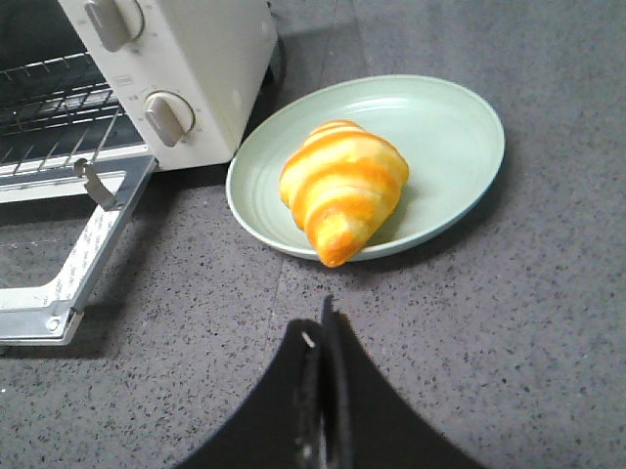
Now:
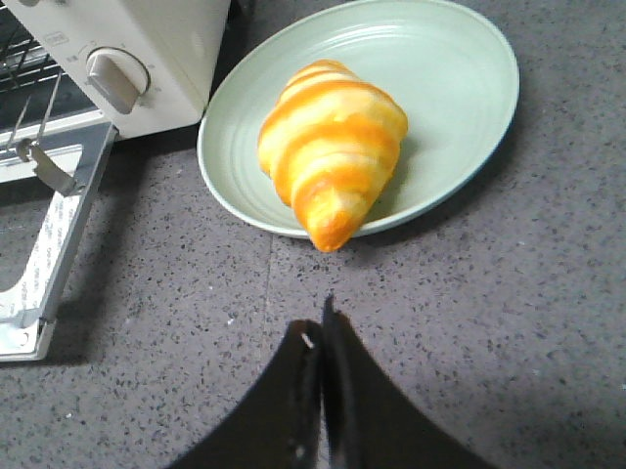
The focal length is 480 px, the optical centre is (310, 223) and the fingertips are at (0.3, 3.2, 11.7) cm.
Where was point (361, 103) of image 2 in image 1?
[371, 149]
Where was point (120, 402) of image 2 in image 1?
[130, 391]
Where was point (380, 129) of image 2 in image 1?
[385, 172]
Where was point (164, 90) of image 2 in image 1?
[205, 131]
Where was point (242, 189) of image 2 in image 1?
[261, 218]
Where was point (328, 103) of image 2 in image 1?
[343, 147]
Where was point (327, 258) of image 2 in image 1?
[330, 280]
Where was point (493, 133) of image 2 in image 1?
[481, 186]
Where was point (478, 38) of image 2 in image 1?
[474, 113]
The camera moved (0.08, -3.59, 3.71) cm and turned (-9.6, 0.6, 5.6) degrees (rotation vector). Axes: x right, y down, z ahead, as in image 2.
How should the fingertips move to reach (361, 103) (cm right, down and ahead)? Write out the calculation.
In image 1: (371, 149)
Lens distortion: small
Without the rotation = (371, 149) rotated by (9.6, -0.6, -5.6) degrees = (357, 58)
Disparity in y = 58 - 103 = -45 px
Pixels from centre = 58 - 223 = -165 px
Depth = (focal length * move down - pixels from centre * move ahead) / disparity = (480 * (-3.59) - (-165) * 3.71) / (-45) = (-1723.2 - (-612.15)) / (-45) = -1111.05 / (-45) = 24.7 cm
Right of the camera = (x - centre x) * depth / focal length = (361 - 310) * 24.7 / 480 = 2.6 cm
Down from the camera = (y - centre y) * depth / focal length = (103 - 223) * 24.7 / 480 = -6.2 cm
Offset = (right, down, depth) - fingertips = (2.6, -6.2, 24.7) - (0.3, 3.2, 11.7) = (2.3, -9.4, 13.0) cm
Between the fingers? no
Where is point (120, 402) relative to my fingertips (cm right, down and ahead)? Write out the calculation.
In image 1: (130, 391)
Lens distortion: small
Without the rotation = (130, 391) rotated by (9.6, -0.6, -5.6) degrees = (145, 322)
Disparity in y = 322 - 402 = -80 px
Pixels from centre = 322 - 223 = 99 px
Depth = (focal length * move down - pixels from centre * move ahead) / disparity = (480 * (-3.59) - 99 * 3.71) / (-80) = (-1723.2 - 367.29) / (-80) = -2090.49 / (-80) = 26.1 cm
Right of the camera: about -10.2 cm
Down from the camera: about 9.6 cm
Offset = (right, down, depth) - fingertips = (-10.2, 9.6, 26.1) - (0.3, 3.2, 11.7) = (-10.5, 6.4, 14.4) cm
Between the fingers? no
